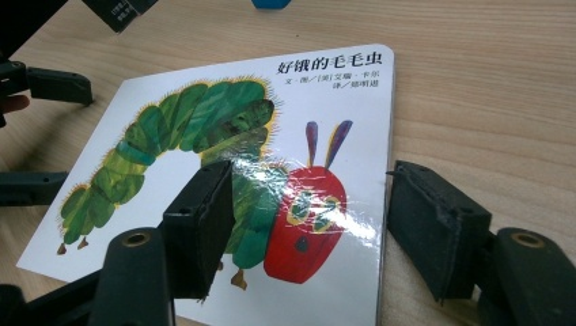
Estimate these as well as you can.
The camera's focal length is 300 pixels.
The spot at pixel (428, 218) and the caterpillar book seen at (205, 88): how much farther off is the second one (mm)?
91 mm
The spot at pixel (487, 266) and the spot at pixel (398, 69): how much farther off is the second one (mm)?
76 mm
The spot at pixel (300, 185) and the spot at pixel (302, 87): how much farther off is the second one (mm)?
29 mm
